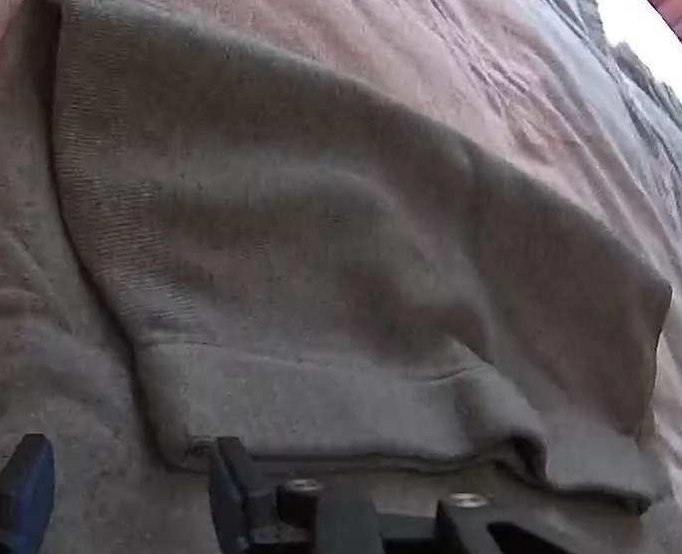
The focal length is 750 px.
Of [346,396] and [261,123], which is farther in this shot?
[261,123]

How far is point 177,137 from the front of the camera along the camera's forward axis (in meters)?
0.276

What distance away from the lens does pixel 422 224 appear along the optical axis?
1.207 feet

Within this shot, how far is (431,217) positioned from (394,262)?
0.050m

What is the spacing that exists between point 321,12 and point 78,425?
0.280m

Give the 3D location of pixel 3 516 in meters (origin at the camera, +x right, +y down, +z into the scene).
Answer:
(-0.046, 0.034, 0.093)

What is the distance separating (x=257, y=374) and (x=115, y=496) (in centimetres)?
7.1

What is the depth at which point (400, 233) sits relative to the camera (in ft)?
1.134

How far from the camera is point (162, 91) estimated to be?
10.72 inches

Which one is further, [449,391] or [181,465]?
[449,391]

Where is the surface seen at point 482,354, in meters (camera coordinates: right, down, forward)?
(0.069, 0.036, 0.353)

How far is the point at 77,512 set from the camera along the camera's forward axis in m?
0.184

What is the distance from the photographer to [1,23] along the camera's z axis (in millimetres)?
255

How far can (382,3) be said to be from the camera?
46.1cm

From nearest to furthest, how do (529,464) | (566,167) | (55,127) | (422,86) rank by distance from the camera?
(55,127), (529,464), (422,86), (566,167)

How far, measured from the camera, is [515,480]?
0.338 meters

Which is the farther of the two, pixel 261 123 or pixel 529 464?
pixel 529 464

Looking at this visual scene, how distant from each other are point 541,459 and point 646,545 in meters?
0.128

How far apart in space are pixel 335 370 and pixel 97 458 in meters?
0.106

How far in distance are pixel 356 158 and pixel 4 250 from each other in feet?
0.590

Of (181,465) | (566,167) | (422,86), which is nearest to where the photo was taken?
(181,465)

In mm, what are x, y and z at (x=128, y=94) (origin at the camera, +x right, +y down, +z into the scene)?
(-77, -68, 262)

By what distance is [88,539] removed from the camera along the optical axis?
0.182 meters
